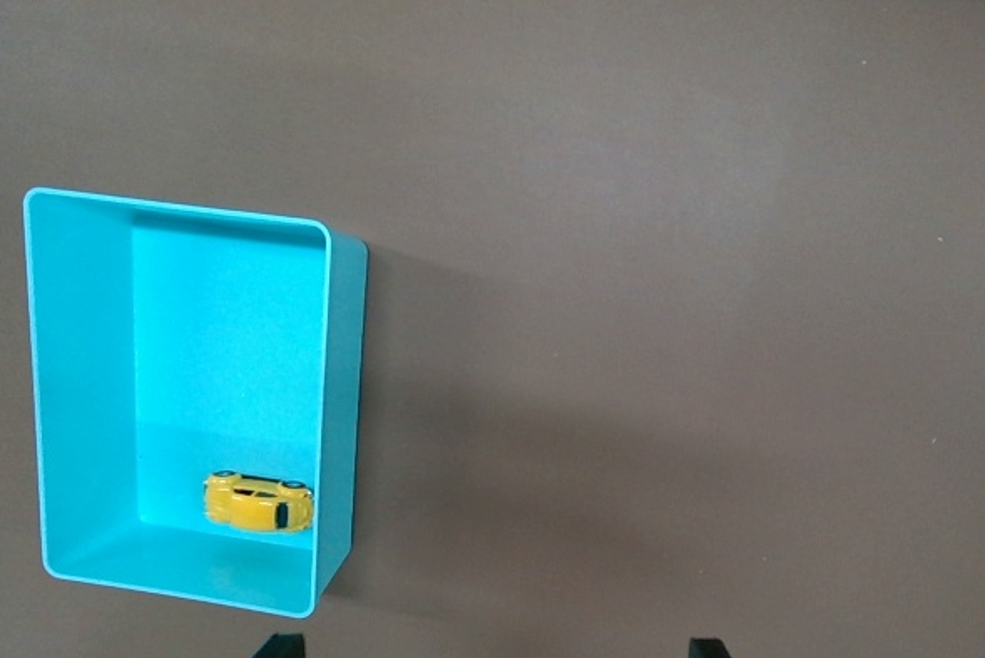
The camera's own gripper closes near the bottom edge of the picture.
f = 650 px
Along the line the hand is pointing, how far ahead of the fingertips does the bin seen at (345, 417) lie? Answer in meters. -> That'd be 0.402m.
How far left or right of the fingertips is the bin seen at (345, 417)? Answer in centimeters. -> Roughly 16.0cm to the left.
